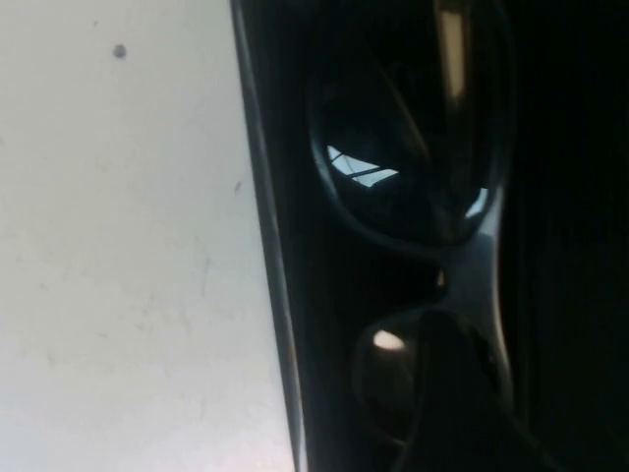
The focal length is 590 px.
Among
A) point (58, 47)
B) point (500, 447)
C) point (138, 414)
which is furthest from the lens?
point (138, 414)

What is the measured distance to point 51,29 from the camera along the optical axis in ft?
0.49

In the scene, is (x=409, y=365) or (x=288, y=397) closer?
(x=409, y=365)

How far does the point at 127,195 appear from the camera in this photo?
16.6cm

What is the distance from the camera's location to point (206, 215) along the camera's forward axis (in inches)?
6.69

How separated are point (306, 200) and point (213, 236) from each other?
0.03 meters

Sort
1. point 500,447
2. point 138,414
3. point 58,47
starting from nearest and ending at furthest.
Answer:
point 500,447 → point 58,47 → point 138,414

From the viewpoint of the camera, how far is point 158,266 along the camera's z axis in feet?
0.57

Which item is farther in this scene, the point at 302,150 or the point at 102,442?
the point at 102,442

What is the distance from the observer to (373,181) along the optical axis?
153mm

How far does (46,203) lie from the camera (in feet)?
0.54

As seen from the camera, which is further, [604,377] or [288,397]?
[288,397]

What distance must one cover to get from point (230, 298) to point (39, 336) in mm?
56

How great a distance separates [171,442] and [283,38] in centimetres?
12.7

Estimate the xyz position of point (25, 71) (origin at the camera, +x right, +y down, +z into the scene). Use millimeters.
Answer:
(-73, -45, 153)

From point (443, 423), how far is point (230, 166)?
10.8 cm

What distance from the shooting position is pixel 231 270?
0.577 ft

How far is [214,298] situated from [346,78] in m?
0.07

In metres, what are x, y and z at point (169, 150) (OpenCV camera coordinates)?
(-0.039, -0.027, 0.163)

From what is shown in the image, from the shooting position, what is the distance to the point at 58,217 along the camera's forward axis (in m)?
0.17

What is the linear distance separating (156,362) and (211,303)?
2.5 cm

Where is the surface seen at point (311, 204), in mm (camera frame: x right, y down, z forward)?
(0, -12, 156)

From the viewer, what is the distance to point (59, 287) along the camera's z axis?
17.1 cm
